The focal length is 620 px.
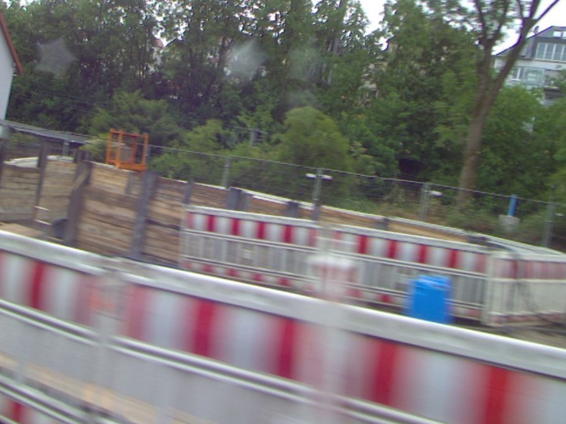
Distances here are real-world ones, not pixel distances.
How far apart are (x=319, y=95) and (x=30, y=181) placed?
33795 mm

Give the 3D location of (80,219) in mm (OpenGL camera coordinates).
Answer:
(-3698, -134, -10985)

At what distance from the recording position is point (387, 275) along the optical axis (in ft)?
30.7

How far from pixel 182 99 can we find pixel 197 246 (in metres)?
43.2

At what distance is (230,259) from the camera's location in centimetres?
1016

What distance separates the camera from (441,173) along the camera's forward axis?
148ft

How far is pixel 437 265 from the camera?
893cm

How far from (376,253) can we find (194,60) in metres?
42.9

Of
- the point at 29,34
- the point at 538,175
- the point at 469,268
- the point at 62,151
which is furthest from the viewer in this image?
the point at 29,34

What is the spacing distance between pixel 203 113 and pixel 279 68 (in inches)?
280

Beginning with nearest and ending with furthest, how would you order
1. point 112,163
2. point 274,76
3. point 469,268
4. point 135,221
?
point 469,268, point 135,221, point 112,163, point 274,76

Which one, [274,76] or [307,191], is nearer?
[307,191]

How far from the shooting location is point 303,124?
2401 centimetres

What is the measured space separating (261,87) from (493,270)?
133ft

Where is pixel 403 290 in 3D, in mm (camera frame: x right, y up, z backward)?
(1657, -1078, -9402)

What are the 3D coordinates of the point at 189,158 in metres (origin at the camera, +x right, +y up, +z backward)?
(-4.03, 2.21, -26.48)

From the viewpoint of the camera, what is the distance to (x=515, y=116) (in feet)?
150

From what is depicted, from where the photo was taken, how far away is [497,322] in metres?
9.10

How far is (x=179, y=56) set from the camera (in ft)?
183

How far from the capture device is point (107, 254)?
10834mm

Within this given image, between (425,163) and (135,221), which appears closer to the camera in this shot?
(135,221)

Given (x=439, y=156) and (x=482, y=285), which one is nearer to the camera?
(x=482, y=285)

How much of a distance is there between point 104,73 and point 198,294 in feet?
165
